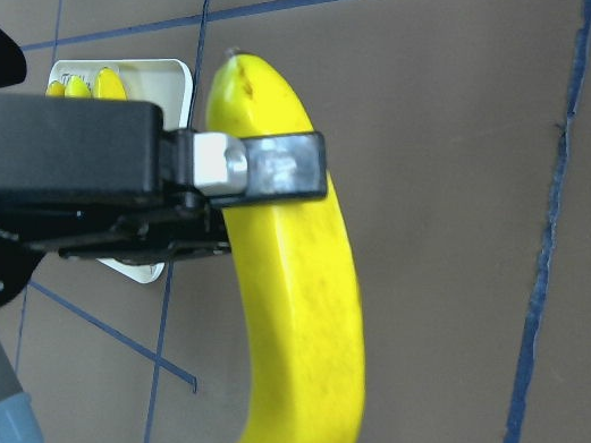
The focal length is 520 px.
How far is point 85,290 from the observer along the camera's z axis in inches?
29.31

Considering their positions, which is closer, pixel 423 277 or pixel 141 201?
pixel 141 201

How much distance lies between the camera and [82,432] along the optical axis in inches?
28.87

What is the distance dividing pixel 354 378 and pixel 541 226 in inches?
8.21

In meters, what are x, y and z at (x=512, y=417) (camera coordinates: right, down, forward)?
(0.142, 0.128, 0.346)

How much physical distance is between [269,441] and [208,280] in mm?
387

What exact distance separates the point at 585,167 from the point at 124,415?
590 millimetres

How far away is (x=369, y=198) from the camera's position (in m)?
0.43

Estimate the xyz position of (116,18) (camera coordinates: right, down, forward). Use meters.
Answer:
(-0.249, -0.283, 0.723)

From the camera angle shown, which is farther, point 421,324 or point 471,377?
point 421,324

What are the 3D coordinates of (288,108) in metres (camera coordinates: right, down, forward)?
(-0.002, -0.039, 0.179)

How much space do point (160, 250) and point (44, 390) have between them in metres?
0.75

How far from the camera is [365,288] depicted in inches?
16.79

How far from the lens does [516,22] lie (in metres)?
0.35

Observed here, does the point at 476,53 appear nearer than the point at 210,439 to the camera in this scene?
Yes

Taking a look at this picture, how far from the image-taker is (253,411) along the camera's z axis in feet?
0.63

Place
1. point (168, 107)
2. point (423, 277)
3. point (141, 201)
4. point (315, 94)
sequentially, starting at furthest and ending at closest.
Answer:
1. point (168, 107)
2. point (315, 94)
3. point (423, 277)
4. point (141, 201)

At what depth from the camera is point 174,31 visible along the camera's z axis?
24.61 inches

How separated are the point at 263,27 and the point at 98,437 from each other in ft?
1.85

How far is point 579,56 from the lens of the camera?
325 millimetres

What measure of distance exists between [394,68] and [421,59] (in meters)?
0.02

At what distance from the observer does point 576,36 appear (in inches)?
12.84

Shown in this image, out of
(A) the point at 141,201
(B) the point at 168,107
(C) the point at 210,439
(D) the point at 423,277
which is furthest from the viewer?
(B) the point at 168,107
